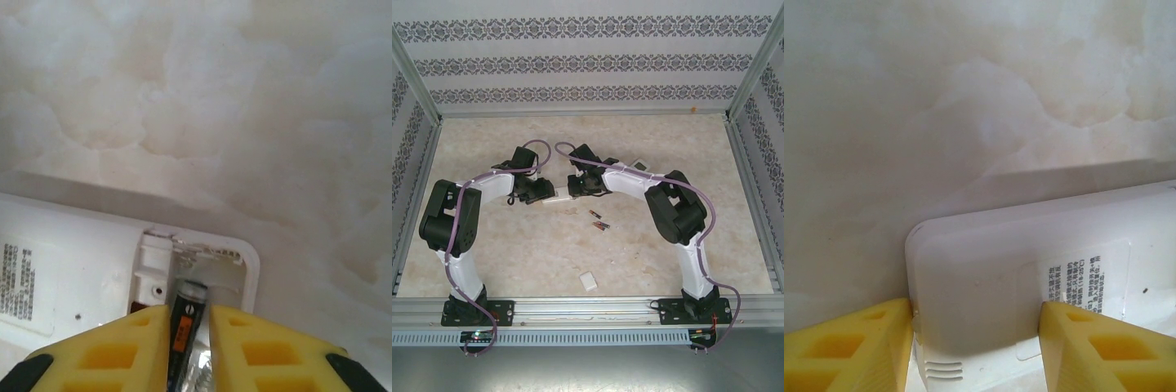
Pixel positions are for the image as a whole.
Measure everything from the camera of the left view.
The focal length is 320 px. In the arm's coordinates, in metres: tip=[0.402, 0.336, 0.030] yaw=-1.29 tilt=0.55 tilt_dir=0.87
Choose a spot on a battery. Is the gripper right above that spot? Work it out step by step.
Battery: at (186, 326)
Going straight down, the gripper lands at: (194, 315)
Gap right in the picture ≈ -0.003 m
Gap up in the picture ≈ -0.004 m
Picture right, in the arm's axes = (cos(yaw), sin(yaw)) = (cos(-1.29), sin(-1.29)) = (0.277, -0.961)
Picture up, in the arm's axes = (-sin(yaw), cos(yaw)) = (0.961, 0.277)
Move = gap right * picture right + gap up * picture up = -0.003 * (0.277, -0.961) + (-0.004) * (0.961, 0.277) = (-0.005, 0.002) m
New position = tip + move = (0.402, 0.336) + (-0.005, 0.002) = (0.397, 0.338) m
Distance to move = sqrt((-0.005)^2 + 0.002^2) = 0.005 m
Lined up (within 0.02 m)? 0.005 < 0.02, so yes
